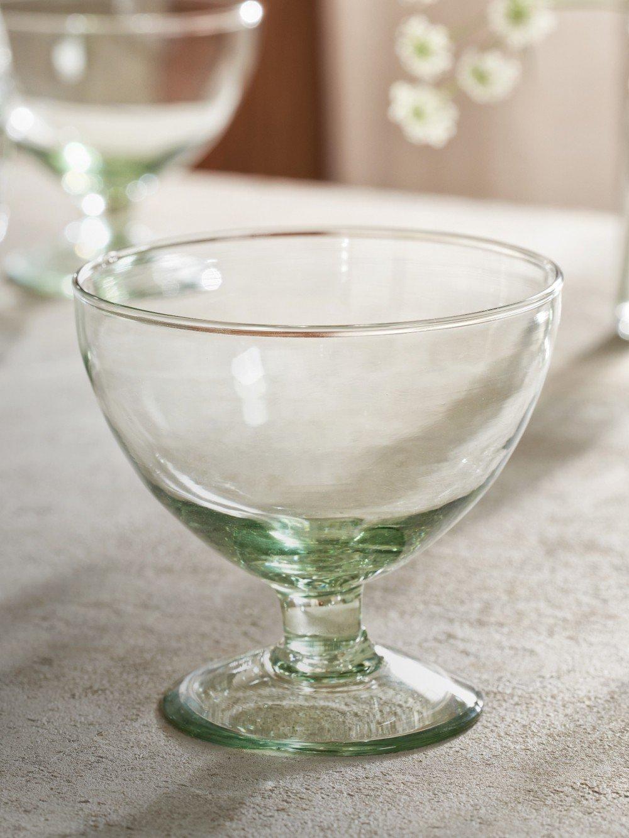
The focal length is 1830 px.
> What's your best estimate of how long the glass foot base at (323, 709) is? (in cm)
7.1 cm.
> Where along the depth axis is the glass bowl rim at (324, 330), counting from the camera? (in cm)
36.3 cm.
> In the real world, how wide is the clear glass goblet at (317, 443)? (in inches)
4.3 in.
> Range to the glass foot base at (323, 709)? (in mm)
411 mm.
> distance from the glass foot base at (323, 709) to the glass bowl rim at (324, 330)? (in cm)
9.5 cm.
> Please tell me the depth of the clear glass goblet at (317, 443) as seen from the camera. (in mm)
379 mm.
